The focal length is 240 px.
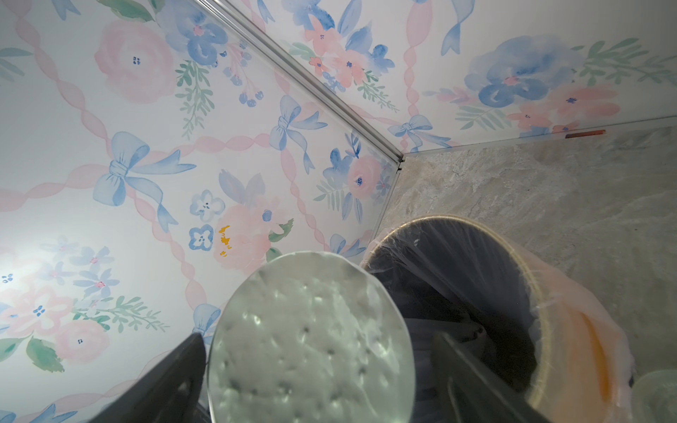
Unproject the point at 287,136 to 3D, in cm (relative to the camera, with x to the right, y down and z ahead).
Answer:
(-10.2, -19.5, 66.0)

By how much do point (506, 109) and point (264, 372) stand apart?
0.611m

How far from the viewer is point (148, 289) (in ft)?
1.731

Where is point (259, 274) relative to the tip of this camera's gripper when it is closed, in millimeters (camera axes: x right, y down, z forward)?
(-29, -25, 8)

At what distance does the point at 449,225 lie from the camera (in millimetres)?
284

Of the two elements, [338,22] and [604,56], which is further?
[338,22]

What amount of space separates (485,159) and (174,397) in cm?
66.5

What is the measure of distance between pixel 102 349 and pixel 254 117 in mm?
591

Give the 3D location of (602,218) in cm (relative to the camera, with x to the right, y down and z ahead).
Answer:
(42.9, 0.9, 36.3)

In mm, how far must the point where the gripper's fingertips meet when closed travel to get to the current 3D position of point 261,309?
29

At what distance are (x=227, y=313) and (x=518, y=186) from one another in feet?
1.905

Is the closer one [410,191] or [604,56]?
[604,56]

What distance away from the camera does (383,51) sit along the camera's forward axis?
490 millimetres

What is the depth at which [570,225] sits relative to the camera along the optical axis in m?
0.390

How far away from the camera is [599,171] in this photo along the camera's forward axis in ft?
1.272

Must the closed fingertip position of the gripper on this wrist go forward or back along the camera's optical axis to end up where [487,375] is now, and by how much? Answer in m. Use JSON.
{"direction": "back", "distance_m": 0.026}

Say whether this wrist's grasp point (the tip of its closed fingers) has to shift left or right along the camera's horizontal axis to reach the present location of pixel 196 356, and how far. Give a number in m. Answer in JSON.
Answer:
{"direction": "left", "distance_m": 0.047}

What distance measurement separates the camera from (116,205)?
484 millimetres

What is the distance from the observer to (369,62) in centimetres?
53.0

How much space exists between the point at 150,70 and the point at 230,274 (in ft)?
1.517

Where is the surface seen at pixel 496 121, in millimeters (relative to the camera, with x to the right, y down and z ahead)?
(379, -185, 516)

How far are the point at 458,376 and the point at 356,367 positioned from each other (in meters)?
0.035

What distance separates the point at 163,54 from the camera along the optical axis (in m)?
0.513

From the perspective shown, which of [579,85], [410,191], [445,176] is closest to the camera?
[579,85]

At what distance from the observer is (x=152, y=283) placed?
0.530 meters

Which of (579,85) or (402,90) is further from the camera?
(402,90)

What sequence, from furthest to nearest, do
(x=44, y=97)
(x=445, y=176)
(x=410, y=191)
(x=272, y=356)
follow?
(x=410, y=191) → (x=445, y=176) → (x=44, y=97) → (x=272, y=356)
